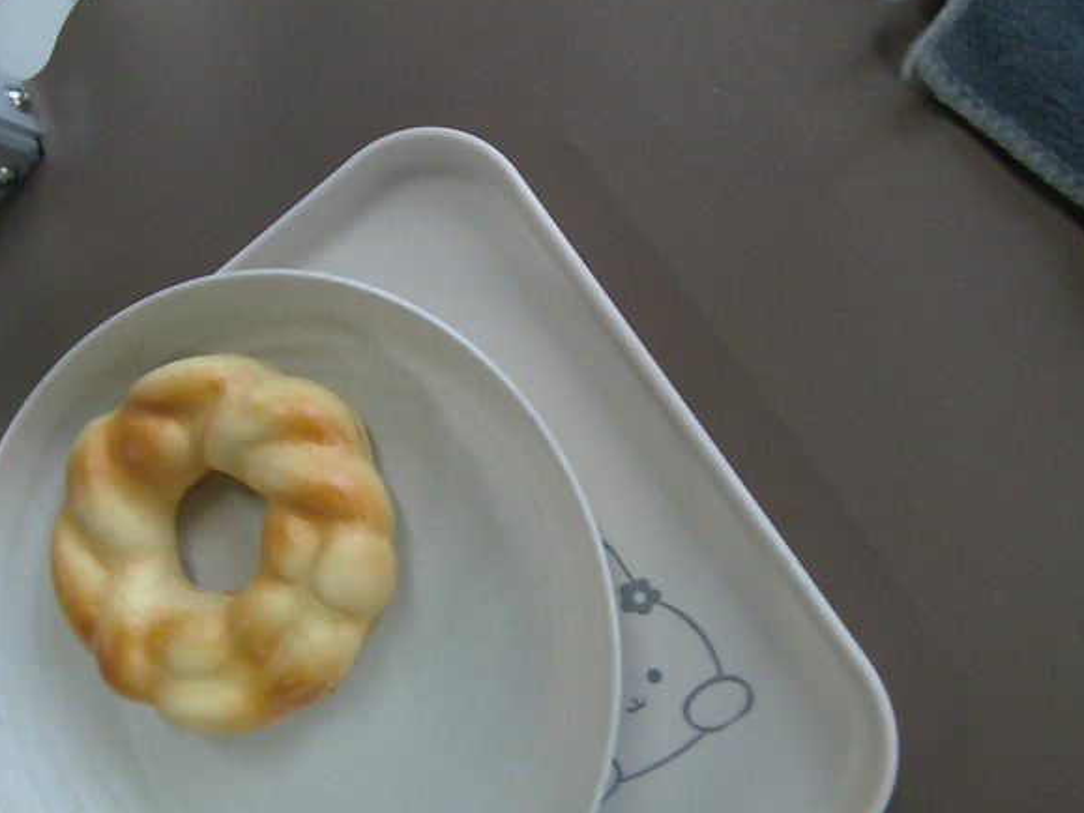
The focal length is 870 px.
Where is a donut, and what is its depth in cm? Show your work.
Location: (223, 662)
Endpoints: (144, 374), (303, 705)
Apparent size = sqrt((303 - 144)^2 + (705 - 374)^2) = 367 px
Real size: about 10.2 cm
Distance = focal length * real size / apparent size = 870 * 10.2 / 367 = 24.2 cm
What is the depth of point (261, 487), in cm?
23.6
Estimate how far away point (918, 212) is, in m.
0.219
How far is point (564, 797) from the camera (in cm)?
23.4
